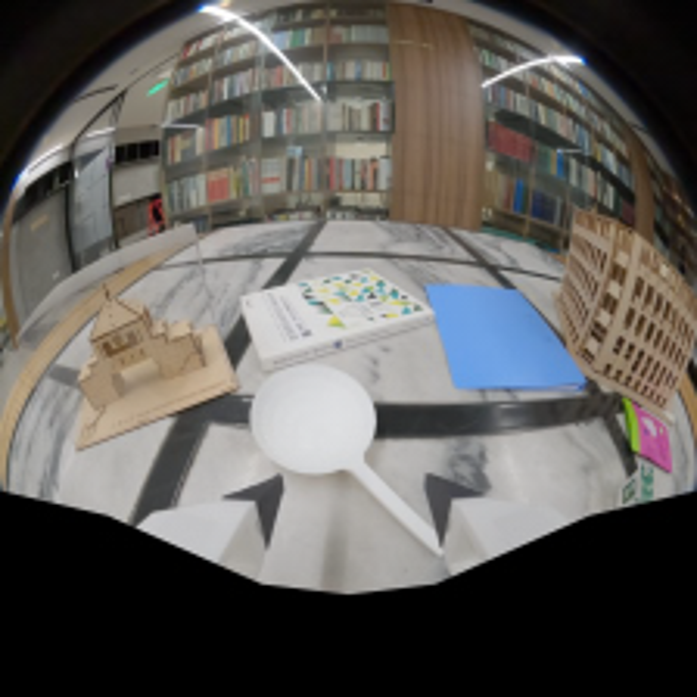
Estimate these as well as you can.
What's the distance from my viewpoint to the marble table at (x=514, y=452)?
23.4 cm
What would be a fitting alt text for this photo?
A fisheye view of a marble-patterned table holding wooden building models, a book, a blue sheet and a white long-handled scoop, with bookshelves behind.
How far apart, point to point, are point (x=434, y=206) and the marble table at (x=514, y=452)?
195.5 cm
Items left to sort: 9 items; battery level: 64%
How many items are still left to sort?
There are 9 items left to sort.
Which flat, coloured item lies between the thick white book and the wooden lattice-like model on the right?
A flat blue folder or sheet lies between them.
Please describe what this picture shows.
A gripper's wide-angle camera looks across a tabletop with a white round scoop in front, a book, a blue folder and wooden models around it, and tall shelves full of books in the background.
